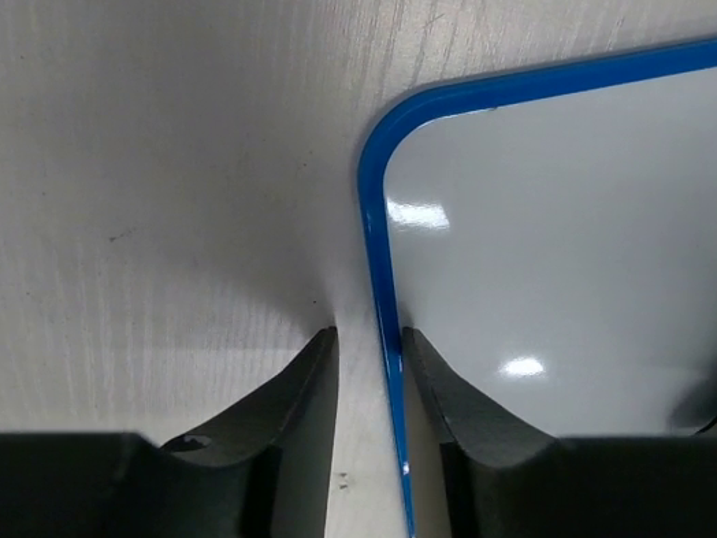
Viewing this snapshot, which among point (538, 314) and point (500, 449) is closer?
point (500, 449)

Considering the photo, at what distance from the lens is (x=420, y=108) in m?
0.119

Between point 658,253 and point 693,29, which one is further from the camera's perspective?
point 658,253

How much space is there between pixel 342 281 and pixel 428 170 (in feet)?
0.120

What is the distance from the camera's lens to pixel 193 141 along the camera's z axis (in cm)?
11.6

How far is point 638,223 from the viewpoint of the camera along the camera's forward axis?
145 mm

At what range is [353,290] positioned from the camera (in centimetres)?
14.3

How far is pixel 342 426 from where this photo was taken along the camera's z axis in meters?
0.170

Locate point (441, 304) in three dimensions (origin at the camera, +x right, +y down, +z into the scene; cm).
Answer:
(2.3, 1.0, 14.9)

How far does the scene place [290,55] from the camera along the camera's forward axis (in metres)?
0.110

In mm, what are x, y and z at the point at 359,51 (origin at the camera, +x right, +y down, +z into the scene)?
(0, -45, 112)

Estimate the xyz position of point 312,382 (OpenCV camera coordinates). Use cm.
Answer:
(-0.9, 2.2, 10.2)

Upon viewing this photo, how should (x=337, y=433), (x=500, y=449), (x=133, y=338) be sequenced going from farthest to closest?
(x=337, y=433)
(x=133, y=338)
(x=500, y=449)

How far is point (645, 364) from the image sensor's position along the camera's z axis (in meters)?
0.177

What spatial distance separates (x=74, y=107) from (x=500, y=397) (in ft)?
0.467

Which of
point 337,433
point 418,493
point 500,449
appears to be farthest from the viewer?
point 337,433

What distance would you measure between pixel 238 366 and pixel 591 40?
0.120m

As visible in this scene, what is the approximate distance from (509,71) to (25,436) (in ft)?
0.376

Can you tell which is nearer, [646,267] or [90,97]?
[90,97]

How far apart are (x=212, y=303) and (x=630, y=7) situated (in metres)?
0.119

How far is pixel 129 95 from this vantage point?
0.109m

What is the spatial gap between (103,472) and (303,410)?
0.058 metres

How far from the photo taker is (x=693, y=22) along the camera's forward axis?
4.69 inches
